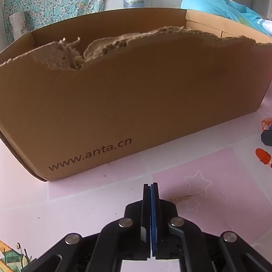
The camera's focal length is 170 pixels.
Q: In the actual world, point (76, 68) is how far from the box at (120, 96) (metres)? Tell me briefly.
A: 0.036m
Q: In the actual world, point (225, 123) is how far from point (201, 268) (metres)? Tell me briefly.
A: 0.180m
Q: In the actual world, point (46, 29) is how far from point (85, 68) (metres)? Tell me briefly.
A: 0.219m
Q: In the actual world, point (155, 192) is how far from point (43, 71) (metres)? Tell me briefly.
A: 0.097m
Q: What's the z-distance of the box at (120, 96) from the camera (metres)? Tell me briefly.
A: The camera is 0.108m from the box at (120, 96).
